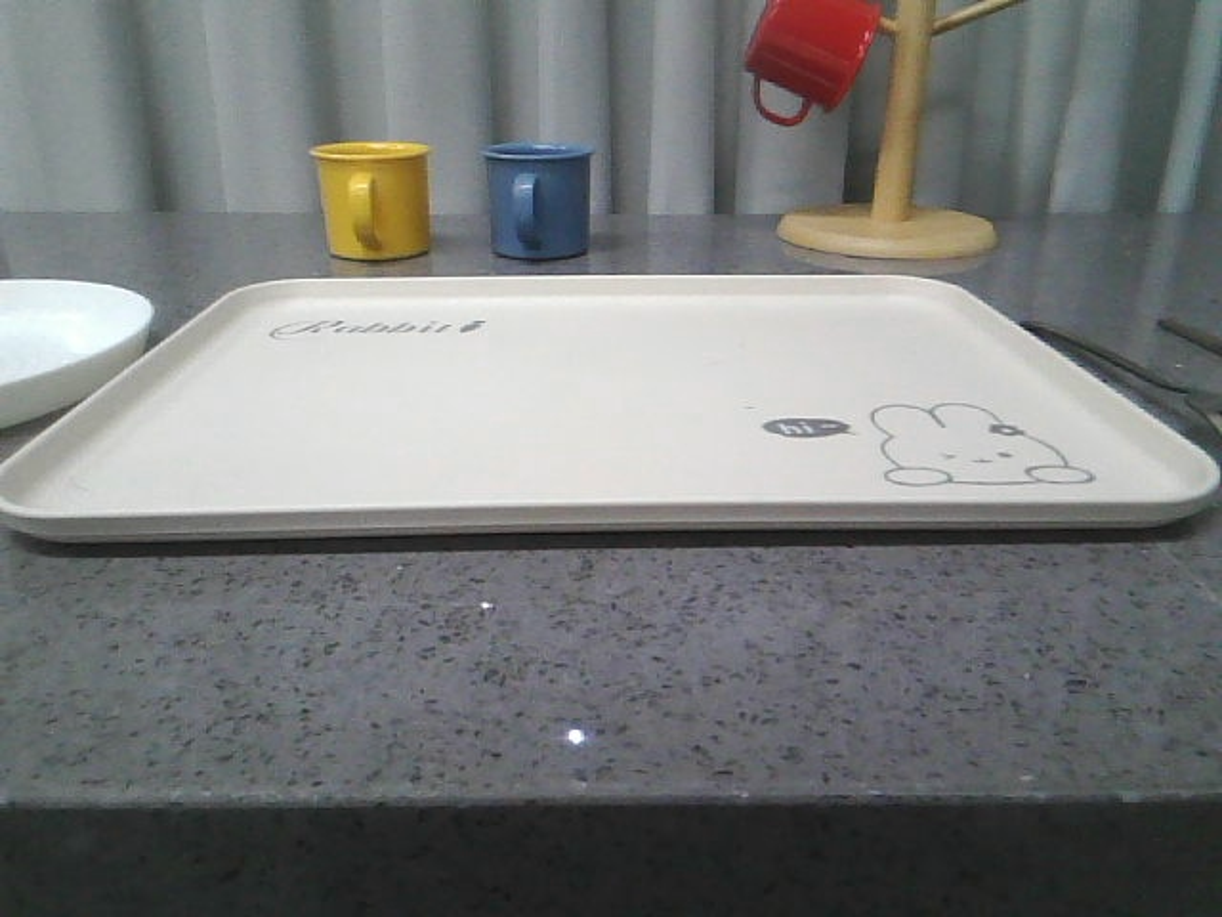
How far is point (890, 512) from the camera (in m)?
0.27
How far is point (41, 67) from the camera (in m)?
0.73
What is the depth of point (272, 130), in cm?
75.2
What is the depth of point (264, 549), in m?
0.27
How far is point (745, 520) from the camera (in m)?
0.27
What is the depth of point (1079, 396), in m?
0.36
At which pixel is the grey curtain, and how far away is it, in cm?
(109, 107), 74.9 cm
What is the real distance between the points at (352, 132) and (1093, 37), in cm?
60.8
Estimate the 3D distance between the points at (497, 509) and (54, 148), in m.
0.69
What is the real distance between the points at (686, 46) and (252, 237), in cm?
38.4
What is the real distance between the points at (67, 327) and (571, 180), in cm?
30.2
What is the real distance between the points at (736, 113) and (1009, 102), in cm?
23.5
